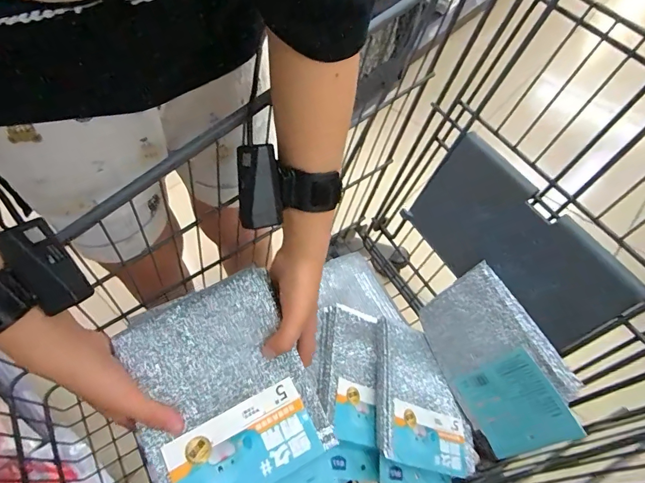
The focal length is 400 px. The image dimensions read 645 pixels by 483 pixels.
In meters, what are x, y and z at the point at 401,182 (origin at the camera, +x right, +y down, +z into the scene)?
(0.124, -0.092, 0.626)

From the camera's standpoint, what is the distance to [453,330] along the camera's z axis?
1.743 ft

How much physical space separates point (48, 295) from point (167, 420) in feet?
0.45

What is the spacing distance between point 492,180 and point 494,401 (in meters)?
0.28

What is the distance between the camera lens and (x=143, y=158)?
44.7cm

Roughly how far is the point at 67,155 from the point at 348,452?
1.489 feet

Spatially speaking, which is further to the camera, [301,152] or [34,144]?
[34,144]

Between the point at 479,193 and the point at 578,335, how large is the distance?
20.0 cm

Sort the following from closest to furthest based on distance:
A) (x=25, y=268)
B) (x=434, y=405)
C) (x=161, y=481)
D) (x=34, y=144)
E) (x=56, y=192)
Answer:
(x=25, y=268) < (x=161, y=481) < (x=34, y=144) < (x=56, y=192) < (x=434, y=405)

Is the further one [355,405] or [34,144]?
[355,405]

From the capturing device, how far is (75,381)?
320 millimetres

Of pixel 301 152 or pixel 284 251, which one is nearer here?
pixel 301 152

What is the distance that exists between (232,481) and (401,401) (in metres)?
0.24

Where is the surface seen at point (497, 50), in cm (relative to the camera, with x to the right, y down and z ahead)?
(20.2, -22.1, 46.0)

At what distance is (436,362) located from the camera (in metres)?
0.56

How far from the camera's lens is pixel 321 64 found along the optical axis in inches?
11.67

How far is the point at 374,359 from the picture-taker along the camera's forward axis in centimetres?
53.4

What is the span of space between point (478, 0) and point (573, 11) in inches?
4.61

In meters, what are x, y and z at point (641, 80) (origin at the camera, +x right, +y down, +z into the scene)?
(0.294, -0.148, 0.368)

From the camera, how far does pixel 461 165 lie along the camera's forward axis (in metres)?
0.52

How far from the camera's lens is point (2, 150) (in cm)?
37.9

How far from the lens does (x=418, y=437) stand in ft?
1.61

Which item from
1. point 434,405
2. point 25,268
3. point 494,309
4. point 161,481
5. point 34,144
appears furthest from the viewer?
point 434,405
